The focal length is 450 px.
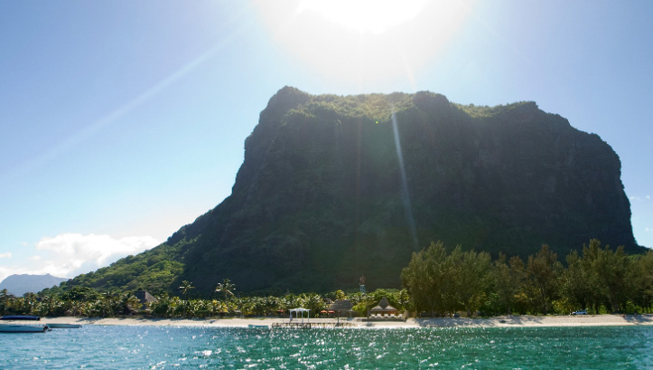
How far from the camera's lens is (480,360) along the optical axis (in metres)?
35.4

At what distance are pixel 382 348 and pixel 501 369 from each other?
18463mm

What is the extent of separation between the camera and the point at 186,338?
7176cm

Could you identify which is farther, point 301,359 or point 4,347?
point 4,347

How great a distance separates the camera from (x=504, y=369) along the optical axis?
3052 centimetres

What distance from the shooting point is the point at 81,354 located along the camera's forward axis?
50578mm

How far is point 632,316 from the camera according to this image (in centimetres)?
7370

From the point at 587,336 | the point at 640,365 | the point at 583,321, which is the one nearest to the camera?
the point at 640,365

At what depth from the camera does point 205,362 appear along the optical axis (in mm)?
40865

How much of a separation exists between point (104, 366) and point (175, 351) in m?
13.4

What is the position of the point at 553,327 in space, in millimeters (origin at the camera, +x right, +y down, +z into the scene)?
(35017, 22047, 67261)

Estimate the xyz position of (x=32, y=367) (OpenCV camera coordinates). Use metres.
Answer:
(-23.32, 14.66, 40.44)

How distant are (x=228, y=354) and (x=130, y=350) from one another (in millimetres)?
13055

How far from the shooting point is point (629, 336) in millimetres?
52117

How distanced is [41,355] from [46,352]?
2989 millimetres

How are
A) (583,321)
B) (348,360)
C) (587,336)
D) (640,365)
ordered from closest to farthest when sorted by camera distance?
(640,365) < (348,360) < (587,336) < (583,321)

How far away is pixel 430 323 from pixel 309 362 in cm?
4517

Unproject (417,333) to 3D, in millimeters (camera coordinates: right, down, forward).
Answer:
(13669, 21689, 66302)

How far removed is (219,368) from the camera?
3657 cm

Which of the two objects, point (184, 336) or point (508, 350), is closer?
point (508, 350)

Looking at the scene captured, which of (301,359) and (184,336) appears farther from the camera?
(184,336)

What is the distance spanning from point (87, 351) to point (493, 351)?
4275 centimetres

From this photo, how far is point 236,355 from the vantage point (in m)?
45.7
